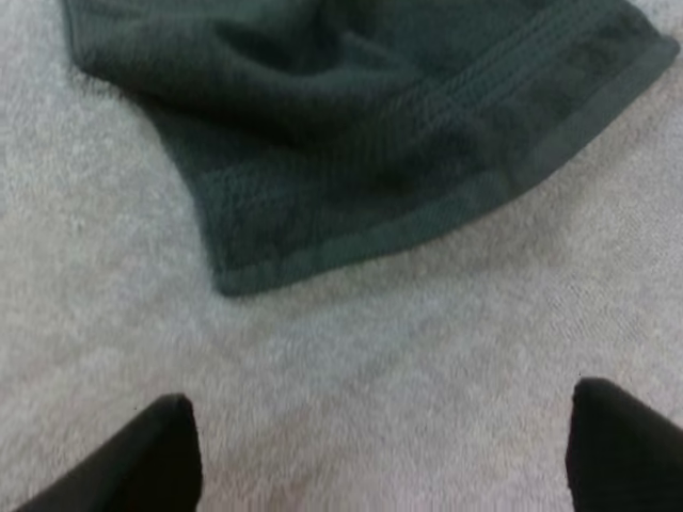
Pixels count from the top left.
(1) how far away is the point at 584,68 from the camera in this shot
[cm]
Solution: I'd estimate 35 centimetres.
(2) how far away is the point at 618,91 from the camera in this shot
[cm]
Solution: I'd estimate 35 centimetres.
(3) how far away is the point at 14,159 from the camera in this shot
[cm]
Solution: I'd estimate 30 centimetres.
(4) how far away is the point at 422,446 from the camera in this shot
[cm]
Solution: I'd estimate 29 centimetres.
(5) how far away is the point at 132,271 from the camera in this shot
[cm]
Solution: I'd estimate 30 centimetres.
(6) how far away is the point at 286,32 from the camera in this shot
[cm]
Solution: I'd estimate 33 centimetres.
